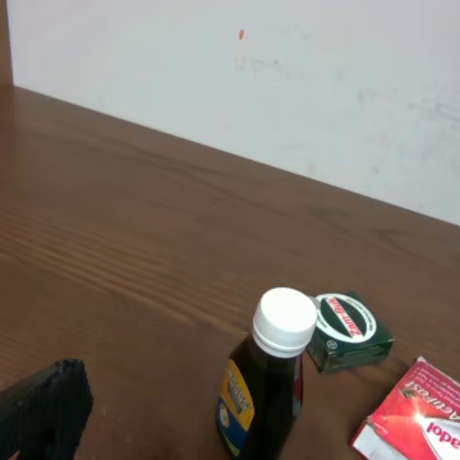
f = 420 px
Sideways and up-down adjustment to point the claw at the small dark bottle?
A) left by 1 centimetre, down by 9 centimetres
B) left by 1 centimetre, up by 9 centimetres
A)
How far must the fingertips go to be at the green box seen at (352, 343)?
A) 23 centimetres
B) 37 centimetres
A)
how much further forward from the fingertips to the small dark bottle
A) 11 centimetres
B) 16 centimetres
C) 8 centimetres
C)
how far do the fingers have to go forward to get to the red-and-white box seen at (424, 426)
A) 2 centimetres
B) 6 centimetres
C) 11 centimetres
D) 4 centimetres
C)
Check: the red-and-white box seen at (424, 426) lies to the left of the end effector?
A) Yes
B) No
B)
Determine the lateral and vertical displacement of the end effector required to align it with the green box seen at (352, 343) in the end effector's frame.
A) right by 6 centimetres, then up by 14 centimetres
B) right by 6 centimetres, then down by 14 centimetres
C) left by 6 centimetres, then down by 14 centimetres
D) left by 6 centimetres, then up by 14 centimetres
B)
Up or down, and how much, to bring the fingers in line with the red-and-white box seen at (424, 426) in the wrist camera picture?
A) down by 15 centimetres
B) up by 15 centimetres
A)
